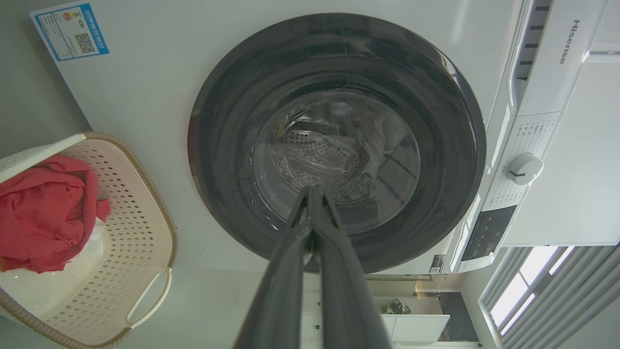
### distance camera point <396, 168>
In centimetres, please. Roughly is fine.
It's about 41 centimetres away.

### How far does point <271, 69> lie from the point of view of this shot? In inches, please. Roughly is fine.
The camera is 13 inches from point <271, 69>.

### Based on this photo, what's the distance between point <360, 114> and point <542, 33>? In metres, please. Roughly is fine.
Looks like 0.25 metres.

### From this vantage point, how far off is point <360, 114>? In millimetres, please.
About 378 millimetres from the camera.

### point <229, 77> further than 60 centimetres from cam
no

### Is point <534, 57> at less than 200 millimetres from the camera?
no

